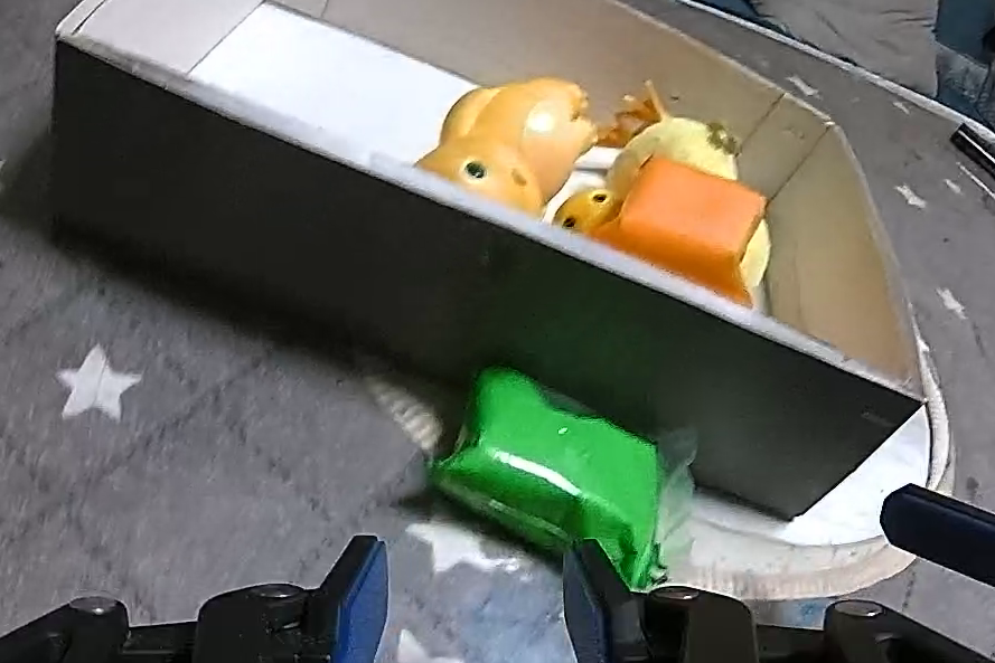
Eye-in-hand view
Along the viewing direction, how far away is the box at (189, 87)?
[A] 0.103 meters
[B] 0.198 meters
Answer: [B] 0.198 meters
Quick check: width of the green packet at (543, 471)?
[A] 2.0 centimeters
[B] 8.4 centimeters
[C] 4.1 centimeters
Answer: [C] 4.1 centimeters
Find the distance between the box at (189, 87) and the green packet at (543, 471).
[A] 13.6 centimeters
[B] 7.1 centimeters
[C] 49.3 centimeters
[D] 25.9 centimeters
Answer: [A] 13.6 centimeters
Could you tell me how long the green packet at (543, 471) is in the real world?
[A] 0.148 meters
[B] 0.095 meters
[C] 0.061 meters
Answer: [C] 0.061 meters
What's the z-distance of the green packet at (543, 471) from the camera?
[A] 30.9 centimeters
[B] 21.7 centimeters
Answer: [B] 21.7 centimeters
